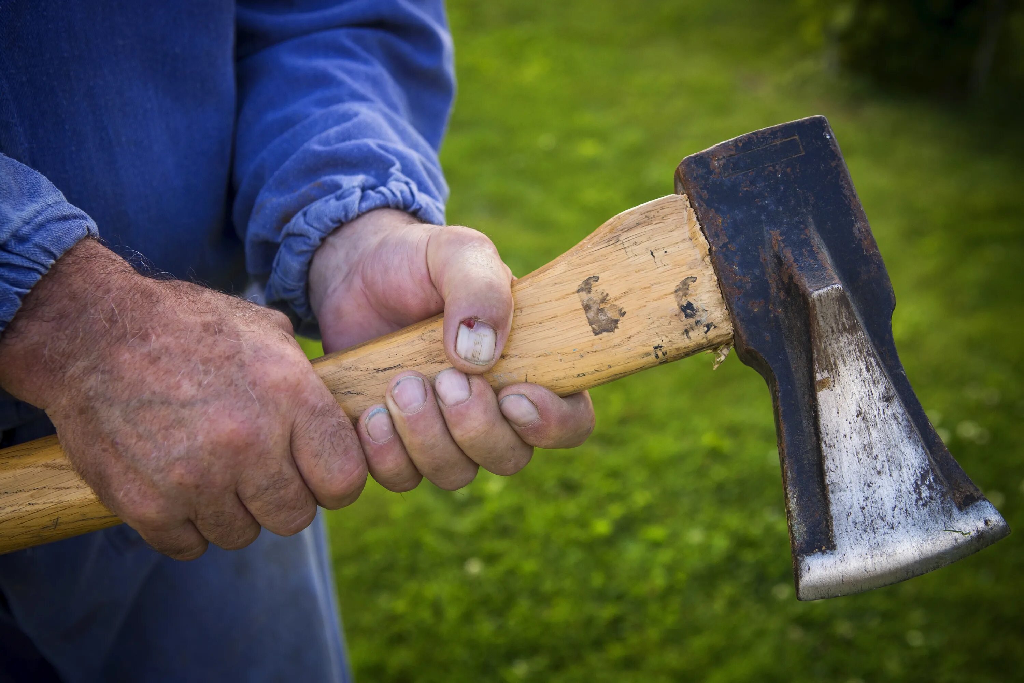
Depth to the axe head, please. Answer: 38.2 cm
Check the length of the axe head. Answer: 20.0 cm
